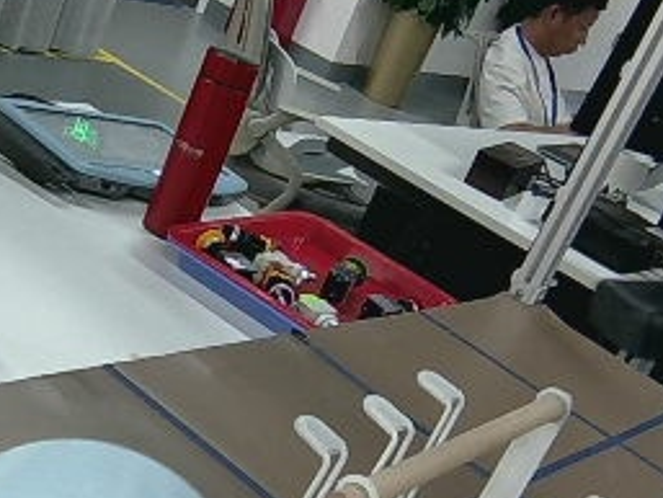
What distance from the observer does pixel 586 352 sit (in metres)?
1.39

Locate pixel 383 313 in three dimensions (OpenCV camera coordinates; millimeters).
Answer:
(57, 73, 1359)

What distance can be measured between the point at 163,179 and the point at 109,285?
203 mm

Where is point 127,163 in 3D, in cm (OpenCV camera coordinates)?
(-25.1, -10.5, 146.6)

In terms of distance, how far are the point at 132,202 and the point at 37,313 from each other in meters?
0.38

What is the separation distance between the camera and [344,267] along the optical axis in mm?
1415

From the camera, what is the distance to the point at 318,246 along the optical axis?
4.920ft

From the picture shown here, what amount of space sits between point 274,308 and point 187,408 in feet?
1.23

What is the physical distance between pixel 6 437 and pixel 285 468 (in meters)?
0.21

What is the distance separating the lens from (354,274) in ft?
4.63

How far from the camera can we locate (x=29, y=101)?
5.049 ft

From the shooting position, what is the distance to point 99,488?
6.88 inches

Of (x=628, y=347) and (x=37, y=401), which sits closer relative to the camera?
(x=628, y=347)

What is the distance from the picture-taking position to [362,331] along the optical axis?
1169 mm

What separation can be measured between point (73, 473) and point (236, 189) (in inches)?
54.37

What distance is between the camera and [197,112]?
1.34m

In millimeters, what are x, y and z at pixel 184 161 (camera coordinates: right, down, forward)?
(-166, -99, 1350)

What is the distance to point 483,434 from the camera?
0.61 meters

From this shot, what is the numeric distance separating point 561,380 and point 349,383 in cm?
31.7
